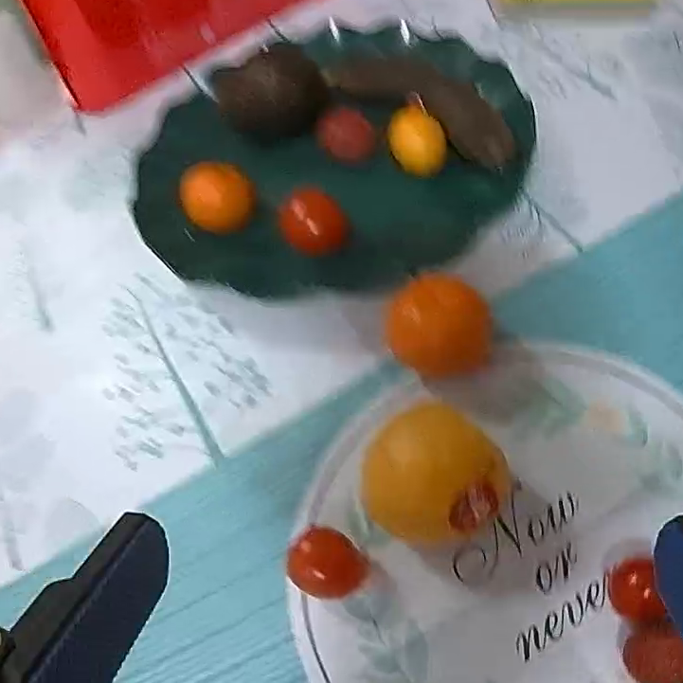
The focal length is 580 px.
To place the orange @ (436,317) at the cherry tomato @ (325,566), the robot would have to move it horizontally to the left in the image.
The yellow fruit @ (436,476) is placed, relative to the cherry tomato @ (325,566), to the right in this shot.
Vertical direction of the orange @ (436,317) from the yellow fruit @ (436,476) in the frame: up
toward the cherry tomato @ (325,566), the camera-relative depth direction for the dark green scalloped plate @ (409,224): closer
the on-screen vertical direction for getting the orange @ (436,317) to the cherry tomato @ (325,566) is down
the dark green scalloped plate @ (409,224) is the destination; in depth from the camera, the yellow fruit @ (436,476) goes farther
Considering only the image's vertical axis, the way the dark green scalloped plate @ (409,224) lies from the cherry tomato @ (325,566) is up.
